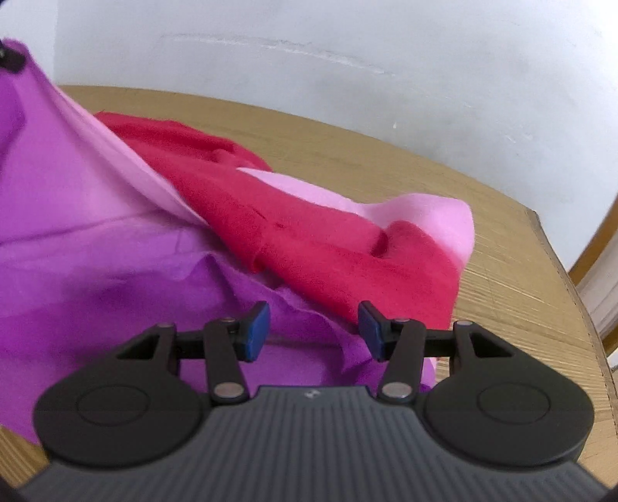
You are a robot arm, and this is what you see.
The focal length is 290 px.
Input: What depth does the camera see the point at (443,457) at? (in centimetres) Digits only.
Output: 3.9
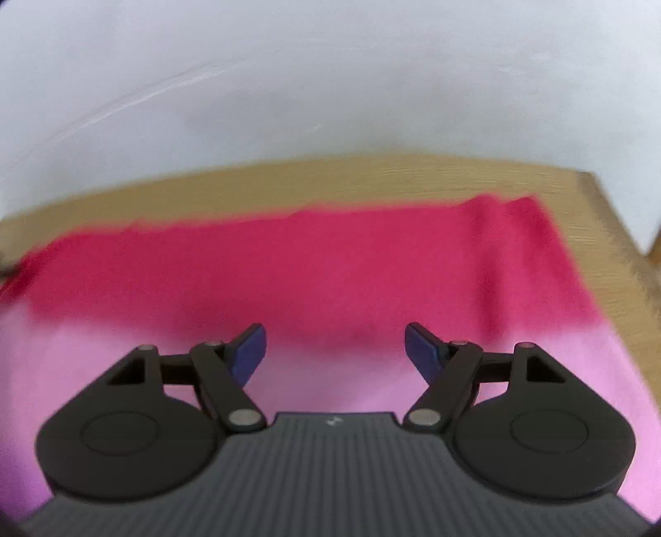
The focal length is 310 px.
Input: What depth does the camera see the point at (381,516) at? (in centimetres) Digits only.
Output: 3.7
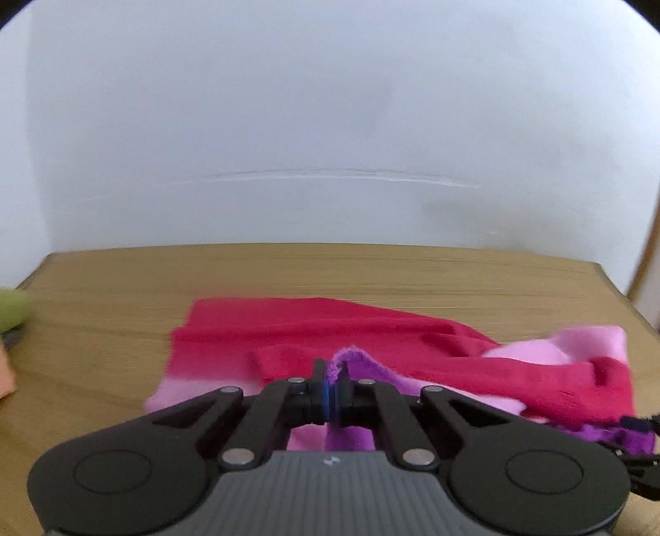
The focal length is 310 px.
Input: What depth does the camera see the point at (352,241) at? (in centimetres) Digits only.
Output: 70.5
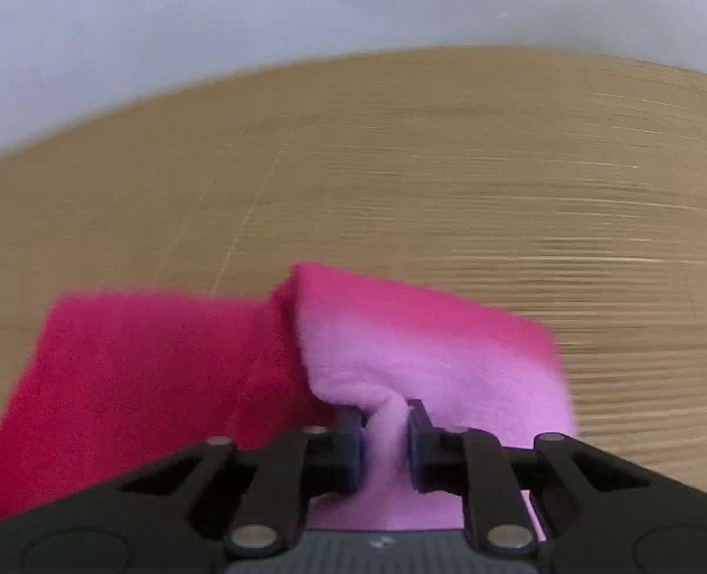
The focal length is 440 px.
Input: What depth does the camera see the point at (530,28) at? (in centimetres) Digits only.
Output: 48.5
